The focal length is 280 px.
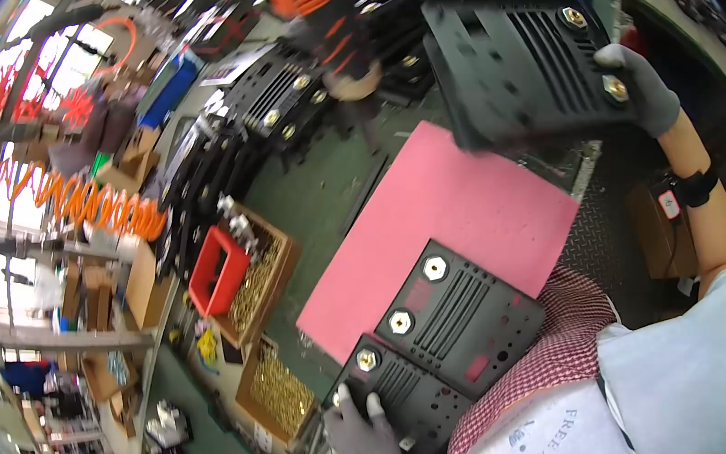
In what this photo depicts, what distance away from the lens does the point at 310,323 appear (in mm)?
415

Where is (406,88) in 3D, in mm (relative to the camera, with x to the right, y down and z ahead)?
(73, -231, 421)

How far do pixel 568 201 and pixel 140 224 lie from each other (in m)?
0.708

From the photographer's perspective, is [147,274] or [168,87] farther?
[168,87]

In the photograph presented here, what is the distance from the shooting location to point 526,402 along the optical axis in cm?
19.9

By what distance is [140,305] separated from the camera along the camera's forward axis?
22.08 inches

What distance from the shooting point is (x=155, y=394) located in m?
0.566

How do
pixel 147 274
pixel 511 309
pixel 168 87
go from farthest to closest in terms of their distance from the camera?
1. pixel 168 87
2. pixel 147 274
3. pixel 511 309

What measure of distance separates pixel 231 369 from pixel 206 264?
1.017 ft

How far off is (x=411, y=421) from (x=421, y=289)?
0.199m

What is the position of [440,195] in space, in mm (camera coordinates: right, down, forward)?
(111, -46, 393)

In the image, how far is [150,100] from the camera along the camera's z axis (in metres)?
0.694

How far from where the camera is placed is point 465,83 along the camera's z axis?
0.186 meters

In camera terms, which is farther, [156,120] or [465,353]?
[156,120]

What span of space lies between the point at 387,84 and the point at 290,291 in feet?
1.243

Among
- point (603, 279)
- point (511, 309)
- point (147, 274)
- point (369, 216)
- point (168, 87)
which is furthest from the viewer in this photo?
point (603, 279)

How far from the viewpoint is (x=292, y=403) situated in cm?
48.3

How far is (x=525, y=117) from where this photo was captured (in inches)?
7.28

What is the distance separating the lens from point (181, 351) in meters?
0.603

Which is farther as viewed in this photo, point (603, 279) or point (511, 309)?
point (603, 279)

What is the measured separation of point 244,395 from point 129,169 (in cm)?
84.2

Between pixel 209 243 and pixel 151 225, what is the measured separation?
121 mm

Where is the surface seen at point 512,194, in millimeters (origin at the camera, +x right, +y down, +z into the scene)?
(214, -49, 358)
